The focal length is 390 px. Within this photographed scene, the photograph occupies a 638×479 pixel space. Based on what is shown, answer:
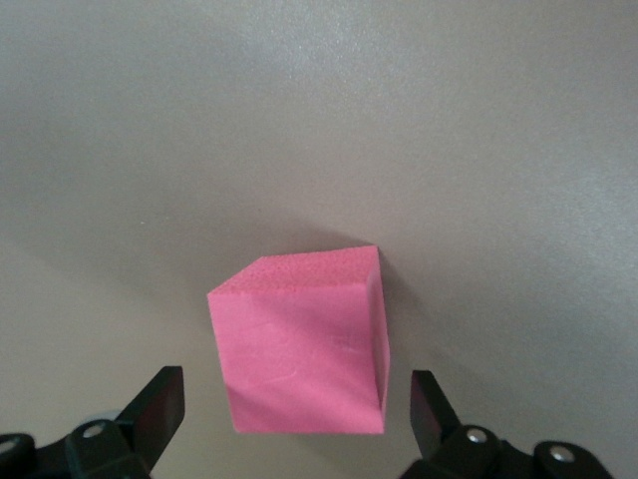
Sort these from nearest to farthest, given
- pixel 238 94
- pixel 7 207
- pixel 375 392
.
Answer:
pixel 375 392, pixel 238 94, pixel 7 207

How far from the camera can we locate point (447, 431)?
0.112m

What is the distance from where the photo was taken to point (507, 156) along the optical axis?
0.168 meters

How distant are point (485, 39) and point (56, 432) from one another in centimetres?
33.9

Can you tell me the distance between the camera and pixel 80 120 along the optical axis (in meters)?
0.203

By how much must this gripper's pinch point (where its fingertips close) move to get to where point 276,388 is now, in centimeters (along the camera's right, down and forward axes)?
(-0.7, -0.7, -1.8)

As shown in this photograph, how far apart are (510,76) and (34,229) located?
0.863 feet

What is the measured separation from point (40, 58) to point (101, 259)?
4.31 inches

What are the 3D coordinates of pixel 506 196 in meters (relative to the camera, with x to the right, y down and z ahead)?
(0.082, -0.021, 0.171)

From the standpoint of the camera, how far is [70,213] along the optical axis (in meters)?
0.217

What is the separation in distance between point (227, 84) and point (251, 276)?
94 millimetres

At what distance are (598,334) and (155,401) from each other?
0.622 ft

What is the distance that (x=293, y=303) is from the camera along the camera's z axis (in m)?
0.137

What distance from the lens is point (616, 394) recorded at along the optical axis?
0.181 m

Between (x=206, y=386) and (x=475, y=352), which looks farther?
(x=206, y=386)

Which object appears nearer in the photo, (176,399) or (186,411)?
(176,399)

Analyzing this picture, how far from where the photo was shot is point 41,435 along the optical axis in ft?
0.853

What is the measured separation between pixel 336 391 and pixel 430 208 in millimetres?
92

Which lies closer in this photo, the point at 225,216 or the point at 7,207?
the point at 225,216

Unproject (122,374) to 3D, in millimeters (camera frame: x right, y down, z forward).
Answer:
(-123, 80, 235)

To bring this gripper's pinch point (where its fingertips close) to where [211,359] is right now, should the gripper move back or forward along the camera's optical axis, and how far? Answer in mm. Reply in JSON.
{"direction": "forward", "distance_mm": 56}

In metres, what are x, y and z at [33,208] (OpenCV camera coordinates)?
(-0.167, -0.021, 0.221)

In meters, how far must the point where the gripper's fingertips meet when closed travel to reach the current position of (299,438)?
0.075

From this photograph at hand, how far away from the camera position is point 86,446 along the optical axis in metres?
0.099

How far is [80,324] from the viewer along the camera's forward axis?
0.765 ft

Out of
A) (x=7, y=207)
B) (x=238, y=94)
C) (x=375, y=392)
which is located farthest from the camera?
(x=7, y=207)

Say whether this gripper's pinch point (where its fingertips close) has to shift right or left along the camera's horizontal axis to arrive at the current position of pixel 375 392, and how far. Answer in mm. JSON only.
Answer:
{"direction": "right", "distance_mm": 29}
